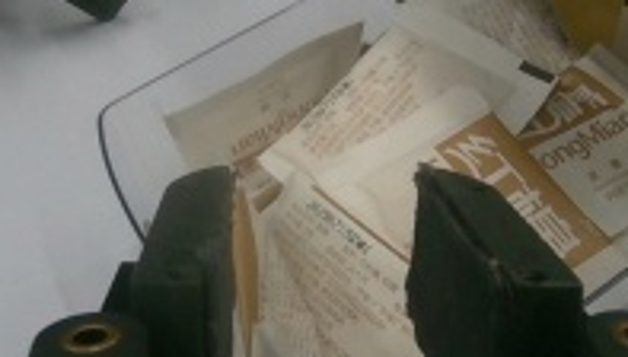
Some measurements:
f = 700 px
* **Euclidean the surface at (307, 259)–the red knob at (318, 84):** not visible
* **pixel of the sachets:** (384, 141)
